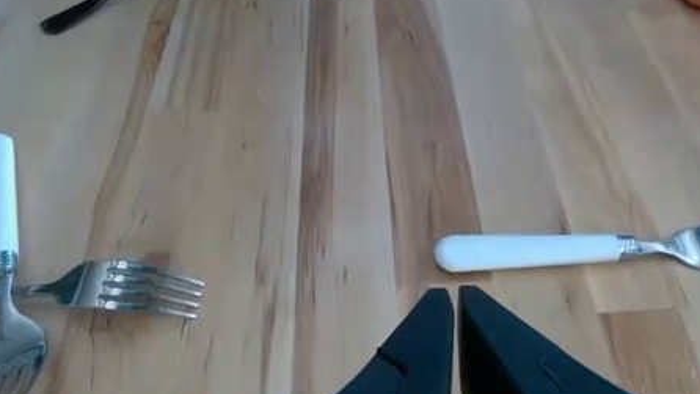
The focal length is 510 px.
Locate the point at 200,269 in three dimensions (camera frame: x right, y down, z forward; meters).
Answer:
(-0.066, 0.032, 0.234)

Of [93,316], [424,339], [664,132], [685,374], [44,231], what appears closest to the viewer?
[424,339]

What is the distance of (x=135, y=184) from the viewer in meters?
0.265

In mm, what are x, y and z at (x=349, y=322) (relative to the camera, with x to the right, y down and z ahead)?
(0, 53, 215)

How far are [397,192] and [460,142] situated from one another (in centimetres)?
5.0

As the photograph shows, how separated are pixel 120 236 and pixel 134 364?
2.56 inches

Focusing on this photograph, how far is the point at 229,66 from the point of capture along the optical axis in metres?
0.319

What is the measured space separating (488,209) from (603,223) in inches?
2.26

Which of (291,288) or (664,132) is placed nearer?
(291,288)

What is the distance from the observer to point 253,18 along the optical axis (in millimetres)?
349

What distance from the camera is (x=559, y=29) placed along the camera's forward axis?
337 millimetres

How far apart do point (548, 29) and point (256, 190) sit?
0.226 m

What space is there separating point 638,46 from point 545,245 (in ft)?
0.620

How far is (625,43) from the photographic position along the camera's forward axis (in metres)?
0.326

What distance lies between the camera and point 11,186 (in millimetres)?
260

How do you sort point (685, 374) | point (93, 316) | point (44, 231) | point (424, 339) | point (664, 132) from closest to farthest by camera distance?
point (424, 339)
point (685, 374)
point (93, 316)
point (44, 231)
point (664, 132)

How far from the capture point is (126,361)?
0.209m

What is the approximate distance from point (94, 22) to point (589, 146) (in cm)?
31.6

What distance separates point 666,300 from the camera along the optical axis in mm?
213

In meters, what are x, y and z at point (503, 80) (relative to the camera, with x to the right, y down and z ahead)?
(0.094, -0.071, 0.306)

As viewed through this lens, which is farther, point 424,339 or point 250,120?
point 250,120

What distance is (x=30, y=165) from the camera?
0.275 m
